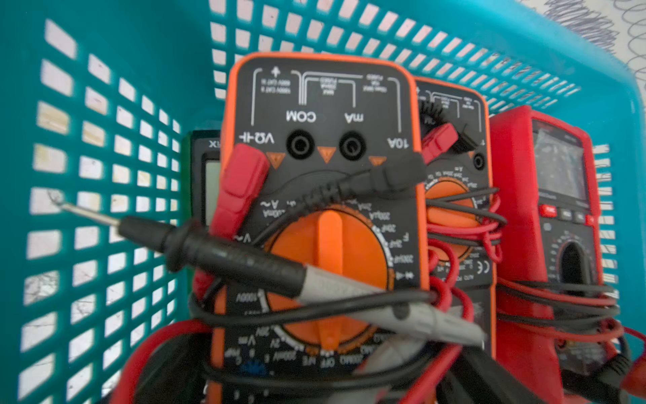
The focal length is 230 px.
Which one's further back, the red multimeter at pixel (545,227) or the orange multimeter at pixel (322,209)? The red multimeter.
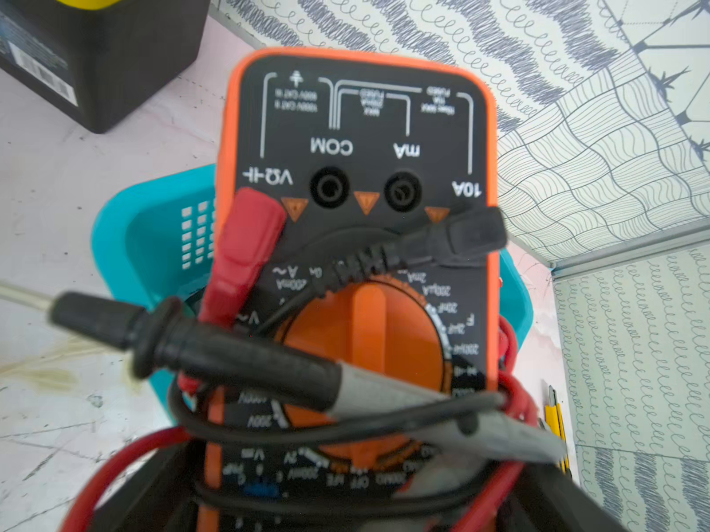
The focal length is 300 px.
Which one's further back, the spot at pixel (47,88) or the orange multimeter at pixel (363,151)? The spot at pixel (47,88).
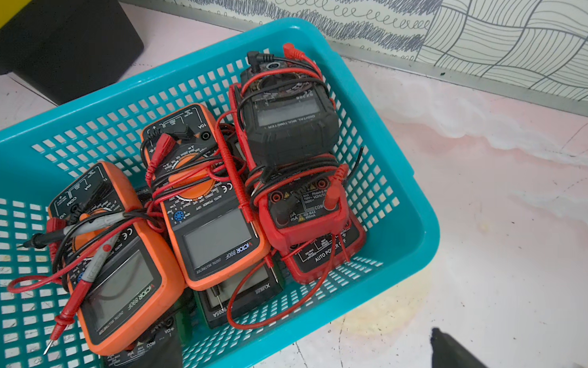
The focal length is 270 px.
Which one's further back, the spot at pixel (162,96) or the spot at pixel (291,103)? The spot at pixel (162,96).
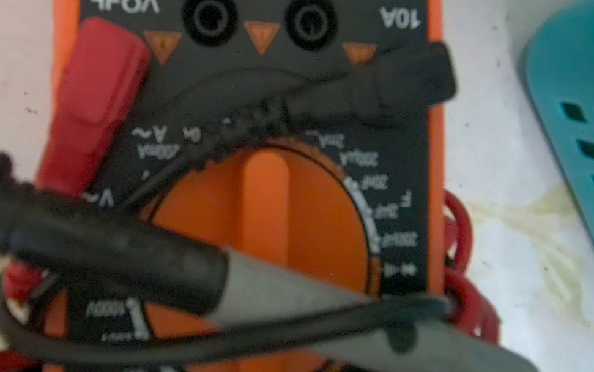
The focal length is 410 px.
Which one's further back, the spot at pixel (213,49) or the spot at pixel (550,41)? The spot at pixel (550,41).
